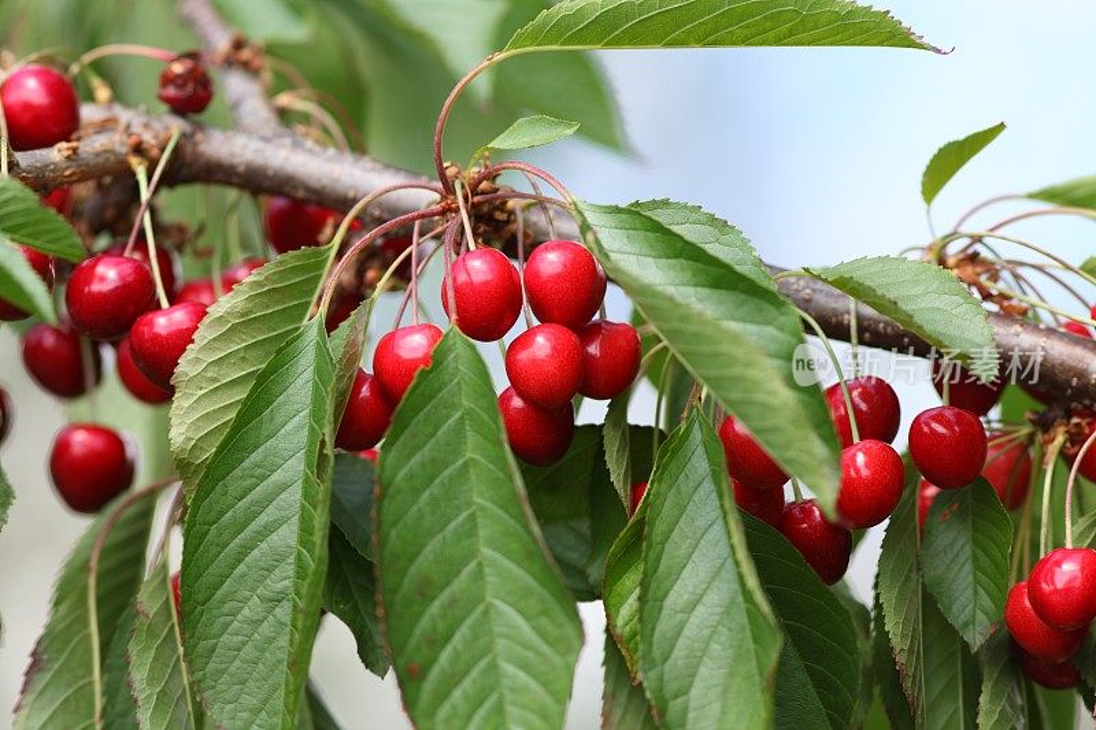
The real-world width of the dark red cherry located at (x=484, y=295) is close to 1.8 cm.
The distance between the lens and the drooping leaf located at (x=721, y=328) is 35.2 cm.
